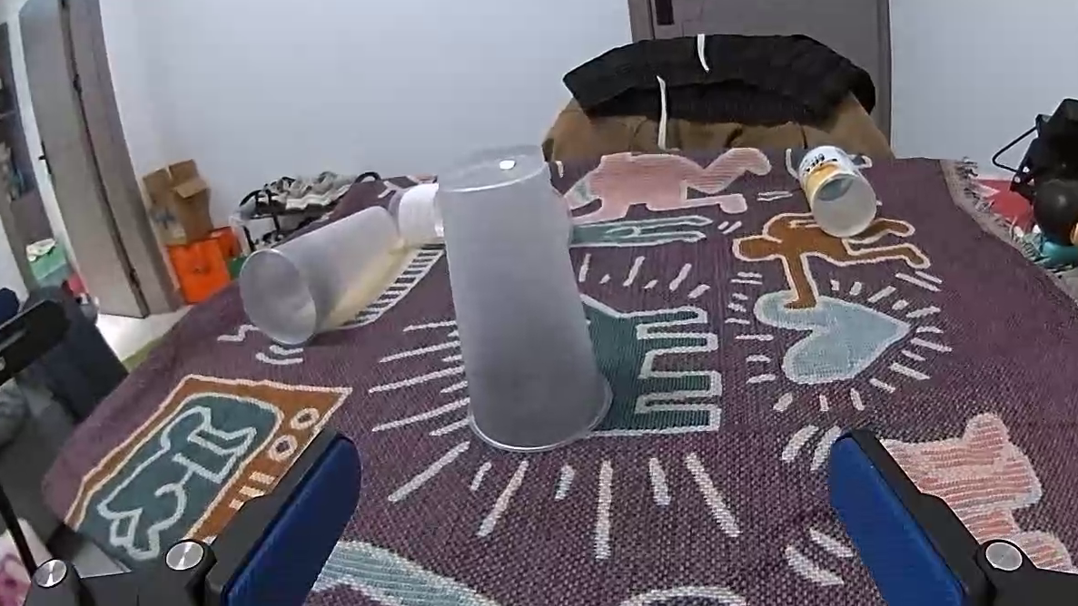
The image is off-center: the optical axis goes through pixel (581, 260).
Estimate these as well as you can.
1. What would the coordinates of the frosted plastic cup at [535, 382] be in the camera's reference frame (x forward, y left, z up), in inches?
[11.1, 1.1, -2.2]
